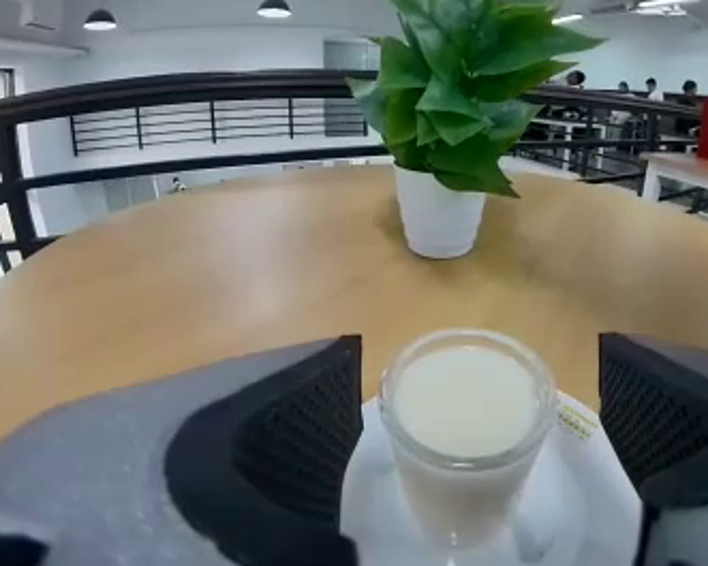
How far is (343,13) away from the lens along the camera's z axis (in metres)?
4.876

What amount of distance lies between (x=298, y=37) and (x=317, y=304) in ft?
21.651

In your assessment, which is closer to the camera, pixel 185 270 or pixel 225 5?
pixel 185 270

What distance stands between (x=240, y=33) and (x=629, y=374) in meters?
6.855

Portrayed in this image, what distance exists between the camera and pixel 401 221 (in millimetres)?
438

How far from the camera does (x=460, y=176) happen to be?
0.243m

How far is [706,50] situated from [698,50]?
0.508 feet

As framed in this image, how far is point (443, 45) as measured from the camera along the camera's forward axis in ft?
0.504

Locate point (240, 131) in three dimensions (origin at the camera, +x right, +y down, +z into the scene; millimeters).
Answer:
(-2236, -2613, 5777)

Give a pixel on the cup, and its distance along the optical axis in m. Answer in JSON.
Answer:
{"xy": [469, 426], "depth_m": 0.093}

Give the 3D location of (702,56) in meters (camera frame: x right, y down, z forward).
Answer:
(5.382, -3.388, 2.206)

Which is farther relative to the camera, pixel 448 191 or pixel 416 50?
pixel 448 191

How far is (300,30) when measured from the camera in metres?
5.034

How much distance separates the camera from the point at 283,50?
5185mm

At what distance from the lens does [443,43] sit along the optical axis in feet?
0.502

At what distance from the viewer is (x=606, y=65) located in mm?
3712

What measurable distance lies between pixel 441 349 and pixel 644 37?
6.888 meters

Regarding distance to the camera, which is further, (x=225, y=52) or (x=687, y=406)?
(x=225, y=52)
